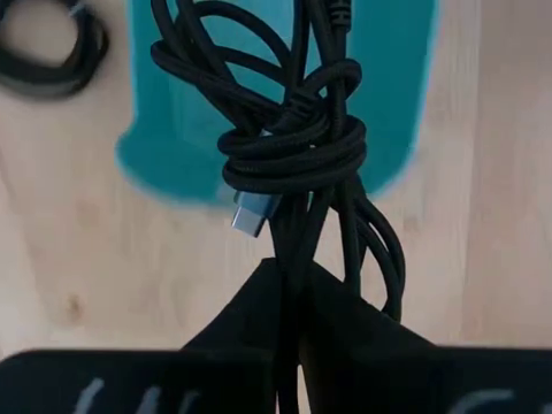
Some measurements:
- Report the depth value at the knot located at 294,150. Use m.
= 0.087
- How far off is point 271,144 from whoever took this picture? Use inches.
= 3.4
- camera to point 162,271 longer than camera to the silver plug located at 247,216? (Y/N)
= Y
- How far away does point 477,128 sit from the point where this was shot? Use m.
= 0.257
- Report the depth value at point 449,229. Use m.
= 0.274
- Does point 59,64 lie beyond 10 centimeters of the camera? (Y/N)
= Y
